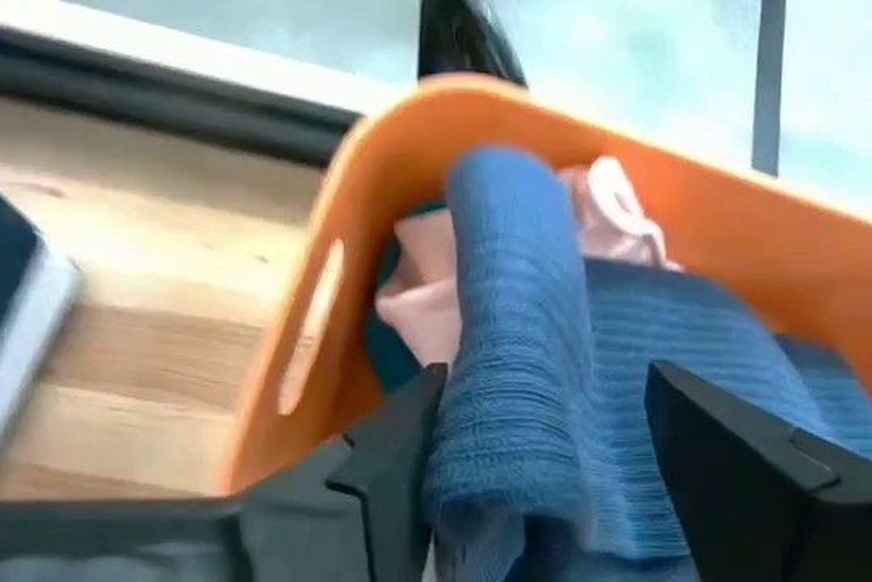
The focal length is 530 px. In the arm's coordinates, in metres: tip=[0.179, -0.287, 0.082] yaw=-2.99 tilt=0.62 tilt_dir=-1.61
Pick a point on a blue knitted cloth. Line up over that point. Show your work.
Blue knitted cloth: pixel (522, 277)
Going straight down, the gripper lands at: (558, 379)
Offset right in the image ≈ -0.008 m
Offset up in the image ≈ 0.019 m
Image right, in the arm's axes = (cos(yaw), sin(yaw)) = (cos(-2.99), sin(-2.99)) = (-0.989, -0.151)
Image up, in the arm's axes = (-sin(yaw), cos(yaw)) = (0.151, -0.989)
Move = offset right · image right + offset up · image up = -0.008 · (-0.989, -0.151) + 0.019 · (0.151, -0.989) = (0.011, -0.018) m
Goal = tip + move = (0.179, -0.287) + (0.011, -0.018) = (0.190, -0.305) m
Length of the move = √(0.011² + (-0.018)²) = 0.021 m
Lined up before moving (within 0.02 m)? 0.021 ≥ 0.02, so no
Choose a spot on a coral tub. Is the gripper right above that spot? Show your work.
Coral tub: pixel (312, 307)
Going straight down, the gripper lands at: (558, 379)
Offset right in the image ≈ -0.057 m
Offset up in the image ≈ 0.019 m
Image right, in the arm's axes = (cos(yaw), sin(yaw)) = (cos(-2.99), sin(-2.99)) = (-0.989, -0.151)
Image up, in the arm's axes = (-sin(yaw), cos(yaw)) = (0.151, -0.989)
Move = offset right · image right + offset up · image up = -0.057 · (-0.989, -0.151) + 0.019 · (0.151, -0.989) = (0.059, -0.010) m
Goal = tip + move = (0.179, -0.287) + (0.059, -0.010) = (0.238, -0.297) m
Length of the move = √(0.059² + (-0.010)²) = 0.060 m
Lined up (within 0.02 m)? 0.060 ≥ 0.02, so no
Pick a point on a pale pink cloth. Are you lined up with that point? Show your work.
Pale pink cloth: pixel (617, 204)
Going straight down, the gripper lands at: (558, 379)
Offset right in the image ≈ 0.024 m
Offset up in the image ≈ 0.050 m
Image right, in the arm's axes = (cos(yaw), sin(yaw)) = (cos(-2.99), sin(-2.99)) = (-0.989, -0.151)
Image up, in the arm's axes = (-sin(yaw), cos(yaw)) = (0.151, -0.989)
Move = offset right · image right + offset up · image up = 0.024 · (-0.989, -0.151) + 0.050 · (0.151, -0.989) = (-0.016, -0.053) m
Goal = tip + move = (0.179, -0.287) + (-0.016, -0.053) = (0.163, -0.340) m
Length of the move = √((-0.016)² + (-0.053)²) = 0.055 m
Lined up (within 0.02 m)? 0.055 ≥ 0.02, so no
